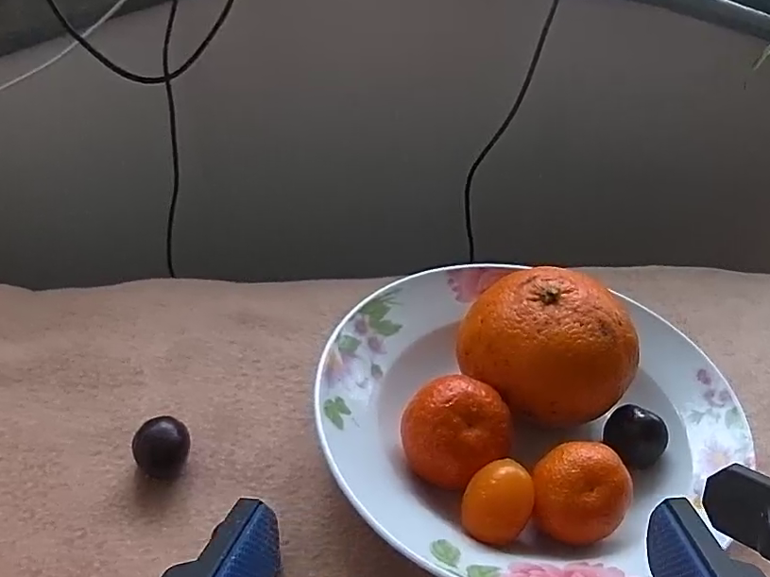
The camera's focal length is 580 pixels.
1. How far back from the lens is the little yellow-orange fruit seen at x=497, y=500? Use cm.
18.5
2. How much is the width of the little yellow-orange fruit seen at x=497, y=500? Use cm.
2.5
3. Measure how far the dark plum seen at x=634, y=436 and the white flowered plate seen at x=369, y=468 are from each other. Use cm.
10.6
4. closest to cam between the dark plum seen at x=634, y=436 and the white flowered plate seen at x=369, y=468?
white flowered plate
